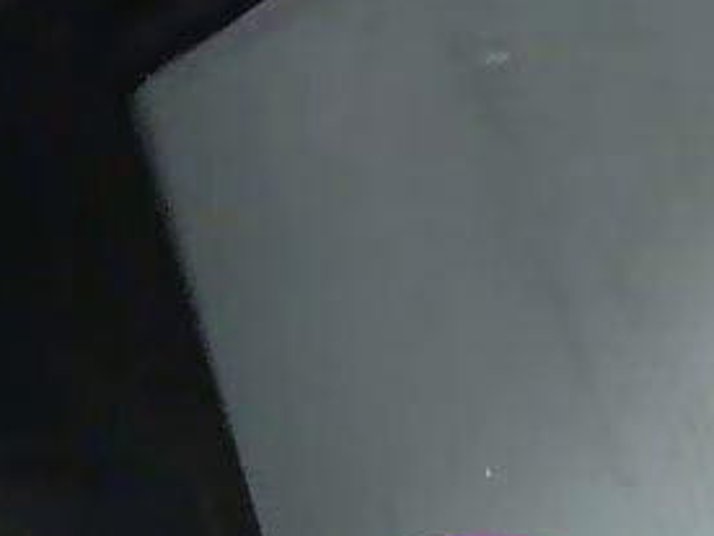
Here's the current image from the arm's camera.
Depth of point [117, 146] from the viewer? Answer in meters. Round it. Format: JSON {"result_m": 0.58}
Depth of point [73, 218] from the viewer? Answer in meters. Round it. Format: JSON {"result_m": 0.51}
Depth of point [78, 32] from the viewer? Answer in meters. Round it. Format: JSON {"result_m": 0.60}
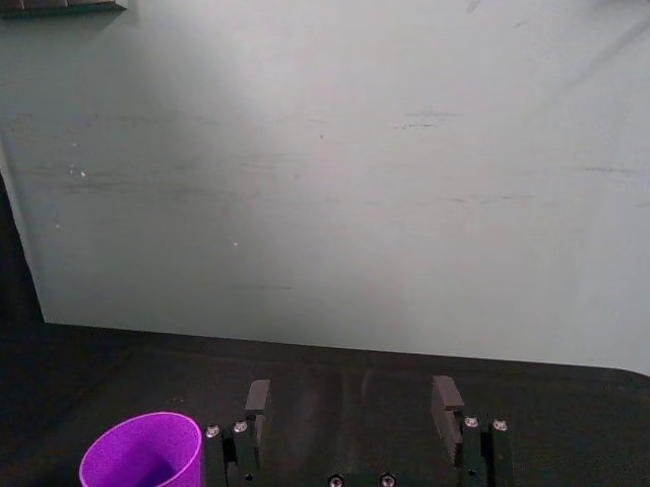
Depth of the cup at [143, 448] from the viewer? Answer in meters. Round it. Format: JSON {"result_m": 0.25}
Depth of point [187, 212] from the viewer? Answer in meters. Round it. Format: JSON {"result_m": 0.80}
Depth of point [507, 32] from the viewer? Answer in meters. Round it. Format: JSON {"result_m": 0.62}
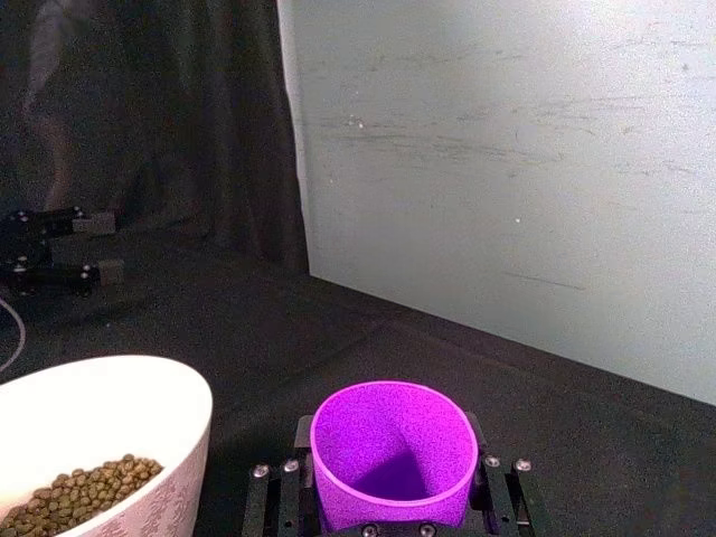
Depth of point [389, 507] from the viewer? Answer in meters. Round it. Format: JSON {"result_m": 0.12}
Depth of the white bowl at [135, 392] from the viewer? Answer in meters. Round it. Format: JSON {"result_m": 0.25}
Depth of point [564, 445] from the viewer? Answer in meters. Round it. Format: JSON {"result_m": 0.29}
